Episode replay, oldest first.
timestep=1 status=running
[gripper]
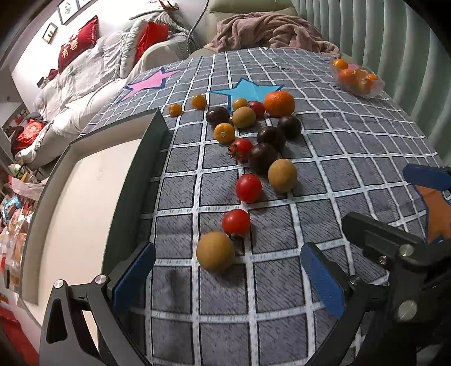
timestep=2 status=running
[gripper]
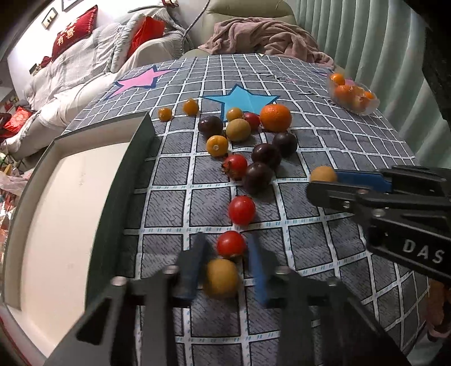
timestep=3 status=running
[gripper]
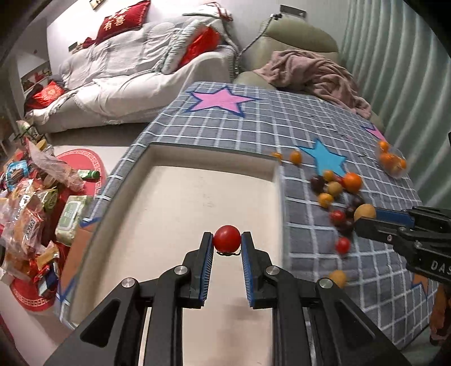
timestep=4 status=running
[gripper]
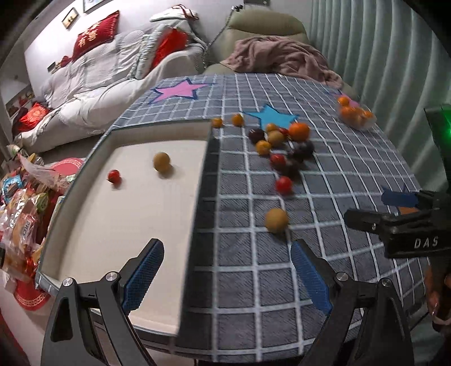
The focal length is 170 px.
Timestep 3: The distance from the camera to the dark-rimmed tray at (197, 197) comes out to 23 cm.
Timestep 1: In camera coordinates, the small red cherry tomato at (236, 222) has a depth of 12 cm.
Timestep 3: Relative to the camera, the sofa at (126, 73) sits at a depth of 115 cm.
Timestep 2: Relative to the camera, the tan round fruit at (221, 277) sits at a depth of 9 cm.
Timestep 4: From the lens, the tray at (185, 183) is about 22 cm away.
